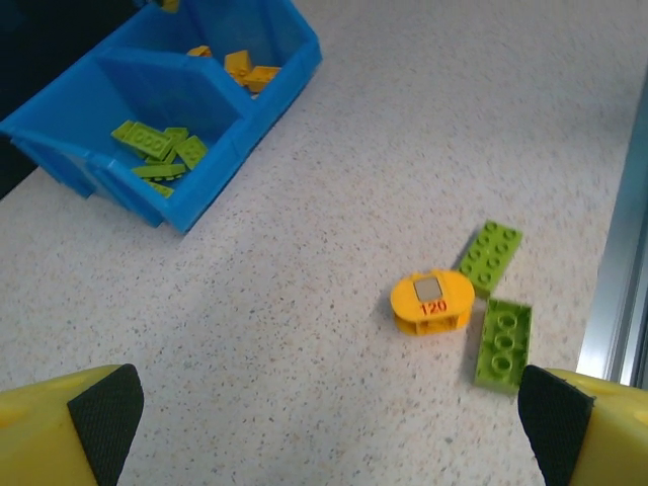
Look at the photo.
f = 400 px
Which of pixel 529,328 or pixel 407,232 is the shorter distance from the camera?
=> Pixel 529,328.
the depth at pixel 227,135 (centimetres)?
=> Around 42.8 cm.
Is it the case that pixel 186,316 is closer to the camera than pixel 319,437? Yes or no?
=> No.
What's the z-distance of pixel 342,273 from the camera (centimetres)?
=> Around 36.5 cm.
Pixel 529,328 from pixel 407,232, distance (centimetres)?
=> Around 13.7 cm.
What's the distance between pixel 227,135 and pixel 154,267 (centimetres)?
=> Around 16.3 cm.
I want to know how far pixel 186,316 is from pixel 342,273. I need it in centimetres.
=> Around 15.4 cm.
What distance is pixel 154,267 from the camera at (centimetres)?
=> Around 41.8 cm.
